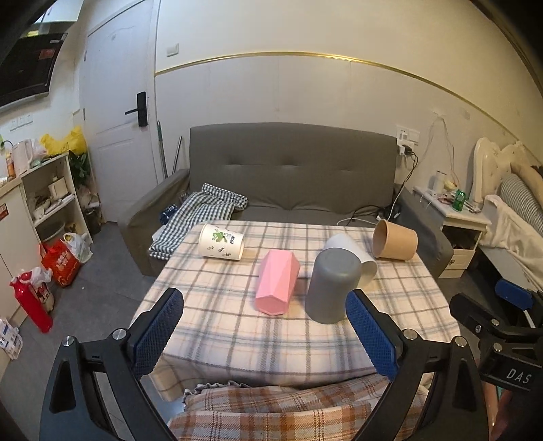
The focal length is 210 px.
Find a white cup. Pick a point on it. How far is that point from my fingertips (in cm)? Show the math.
Where the fingertips would meet: at (263, 287), depth ≈ 13.1 cm
White cup: at (219, 242), depth ≈ 39.5 cm
Forward = object depth - fingertip depth = 39.5 - 13.1 = 26.4 cm
Right of the fingertips ≈ -8.4 cm
Down from the fingertips ≈ -1.5 cm
Total distance = √(forward² + right² + down²) = √(26.4² + (-8.4)² + (-1.5)²) = 27.7 cm
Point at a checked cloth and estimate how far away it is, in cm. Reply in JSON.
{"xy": [213, 203], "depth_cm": 102.3}
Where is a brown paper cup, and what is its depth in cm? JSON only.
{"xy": [394, 241], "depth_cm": 37.6}
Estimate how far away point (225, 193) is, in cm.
110.1
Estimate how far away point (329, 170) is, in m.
1.004
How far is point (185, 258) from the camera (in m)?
0.429
